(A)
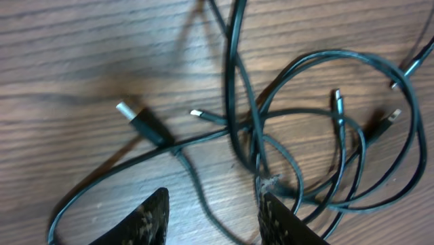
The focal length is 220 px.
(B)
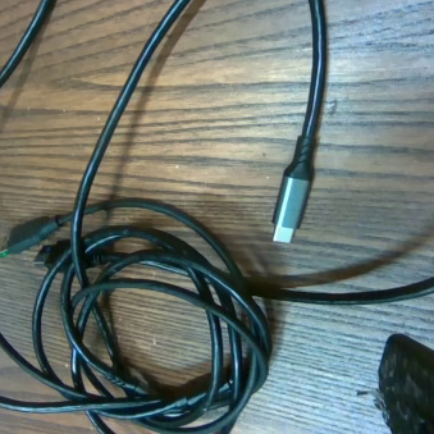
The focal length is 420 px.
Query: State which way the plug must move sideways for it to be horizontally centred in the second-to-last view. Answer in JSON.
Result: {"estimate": "right"}
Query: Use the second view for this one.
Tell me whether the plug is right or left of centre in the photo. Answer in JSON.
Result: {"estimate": "right"}
